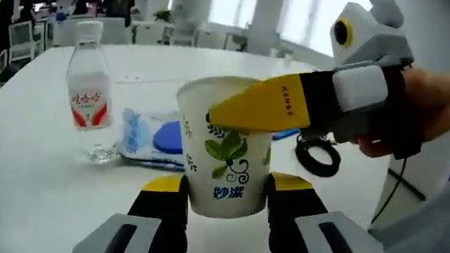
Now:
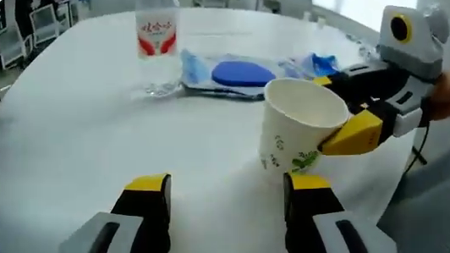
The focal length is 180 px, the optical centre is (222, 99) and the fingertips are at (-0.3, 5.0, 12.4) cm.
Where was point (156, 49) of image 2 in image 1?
[88, 121]
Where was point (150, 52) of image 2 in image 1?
[83, 123]
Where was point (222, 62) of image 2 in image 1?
[167, 123]
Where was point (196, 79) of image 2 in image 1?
[135, 147]
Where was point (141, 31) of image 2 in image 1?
[72, 102]
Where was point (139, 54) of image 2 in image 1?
[74, 124]
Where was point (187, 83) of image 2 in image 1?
[124, 152]
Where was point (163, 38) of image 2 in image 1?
[93, 111]
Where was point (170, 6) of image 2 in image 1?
[98, 73]
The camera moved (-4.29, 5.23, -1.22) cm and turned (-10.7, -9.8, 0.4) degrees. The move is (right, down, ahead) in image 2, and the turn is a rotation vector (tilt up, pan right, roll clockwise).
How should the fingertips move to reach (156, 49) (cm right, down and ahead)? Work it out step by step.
In image 1: (88, 121)
Lens distortion: too large to triangulate
Estimated depth ≈ 19.8 cm
Right of the camera ≈ -7.8 cm
Down from the camera ≈ -6.0 cm
From the fingertips = (right, down, depth) - fingertips = (-7.8, -6.0, 19.8) - (-0.3, 5.0, 12.4) = (-7.5, -11.0, 7.4) cm
If I closed now, would that point be between the fingertips? no
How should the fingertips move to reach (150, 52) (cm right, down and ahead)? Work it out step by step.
In image 1: (83, 123)
Lens distortion: too large to triangulate
Estimated depth ≈ 19.7 cm
Right of the camera ≈ -8.5 cm
Down from the camera ≈ -5.7 cm
From the fingertips = (right, down, depth) - fingertips = (-8.5, -5.7, 19.7) - (-0.3, 5.0, 12.4) = (-8.2, -10.7, 7.3) cm
If I closed now, would that point be between the fingertips? no
